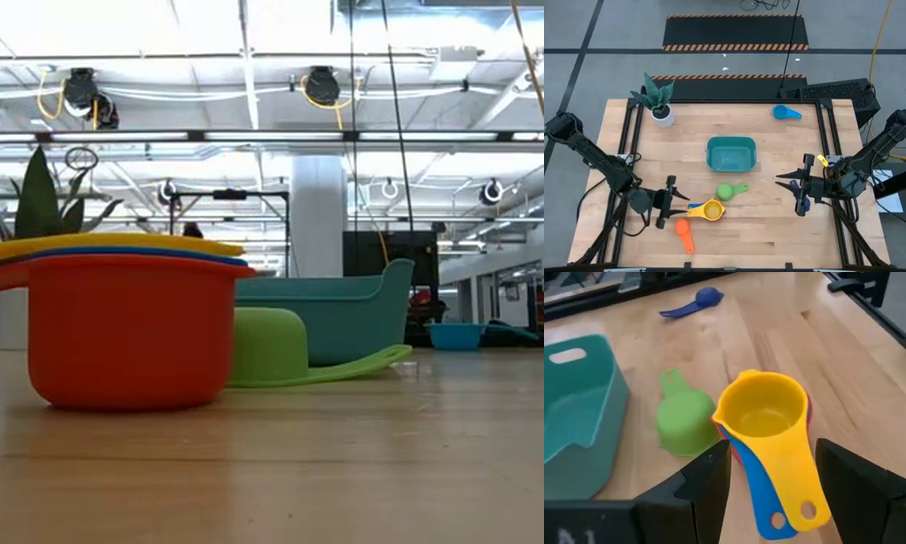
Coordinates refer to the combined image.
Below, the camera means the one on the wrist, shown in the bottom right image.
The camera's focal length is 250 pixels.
What translation, sideways and vertical only, points the jaws at the dark blue scoop near (707, 298) in centimetres?
9.1 left, then 9.9 up

in the cam frame, jaws up or down toward the dark blue cup near (758, 498)
down

how far is the dark blue cup near (758, 498) off the gripper centerline, left or right in centimetres?
0.4 left

What's the spacing between the jaw tips and the yellow cup near (765, 419) in centimetres? Digits only.
13.1

Where along the depth axis is the dark blue scoop near (707, 298), counting from the camera in centimetres? Digits only.
47.1

How far should the end effector advance along its axis to be level with the dark blue cup near (758, 498) in centimetres? Digits only.
4.0

